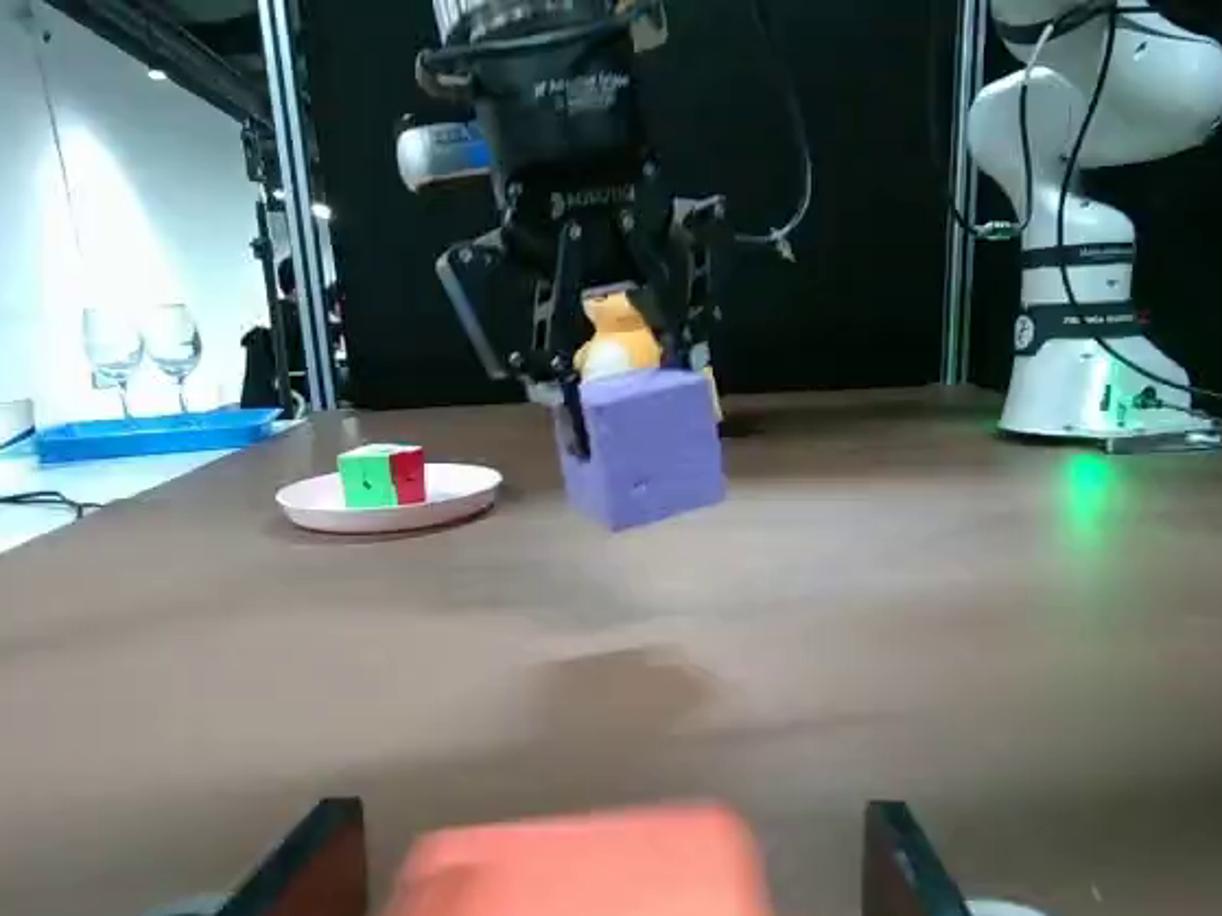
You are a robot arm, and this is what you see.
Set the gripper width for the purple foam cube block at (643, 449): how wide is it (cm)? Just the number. 6.8
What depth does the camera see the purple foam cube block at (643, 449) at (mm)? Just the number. 341
